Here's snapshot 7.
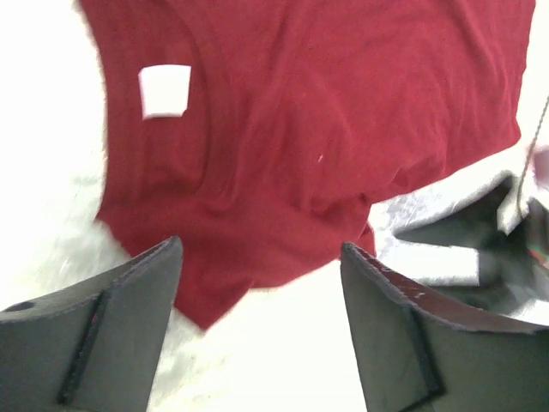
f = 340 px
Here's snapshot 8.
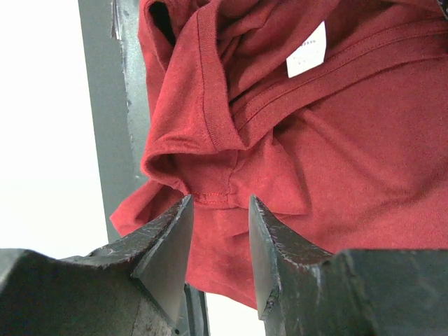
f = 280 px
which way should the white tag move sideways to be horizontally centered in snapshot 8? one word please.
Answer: left
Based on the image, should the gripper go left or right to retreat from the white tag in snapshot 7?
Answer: right
